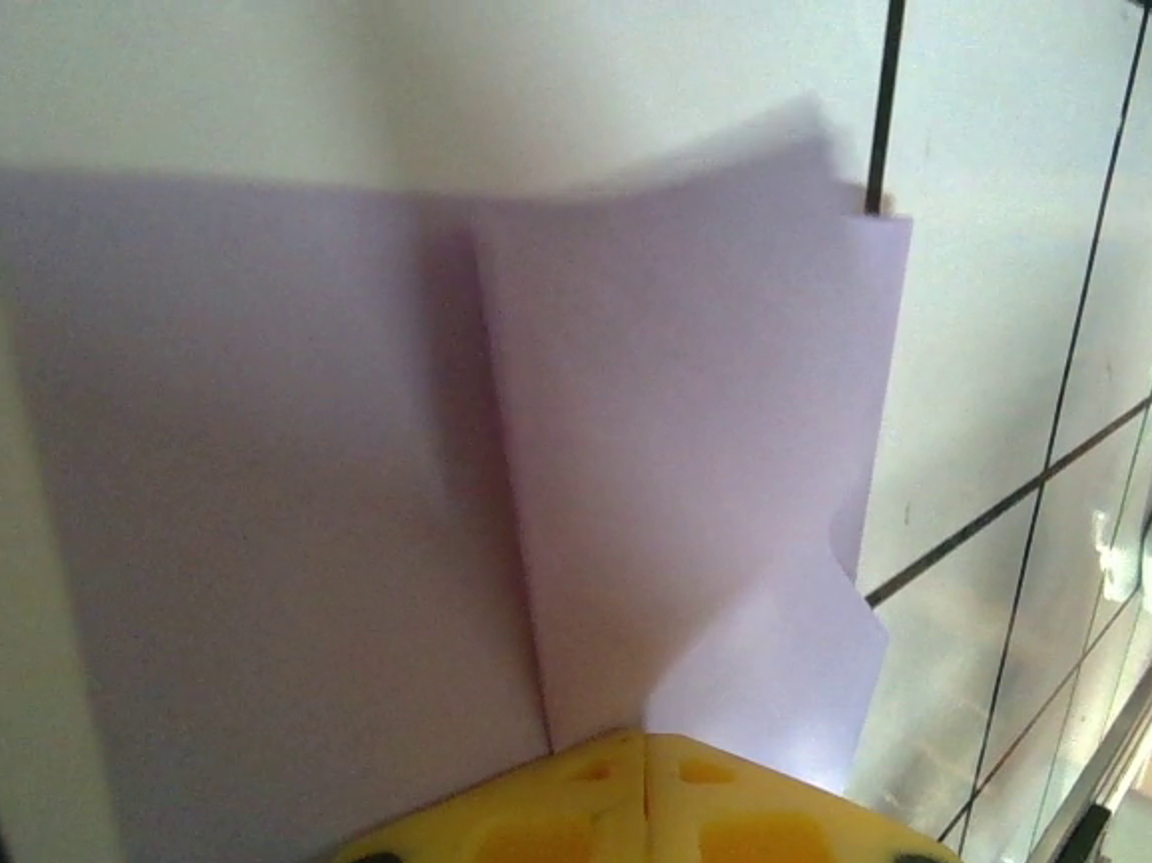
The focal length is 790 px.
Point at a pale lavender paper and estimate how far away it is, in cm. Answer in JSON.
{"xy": [694, 329], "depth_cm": 8.1}
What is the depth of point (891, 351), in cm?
11.4
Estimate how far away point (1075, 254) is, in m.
0.16
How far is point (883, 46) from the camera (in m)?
0.09
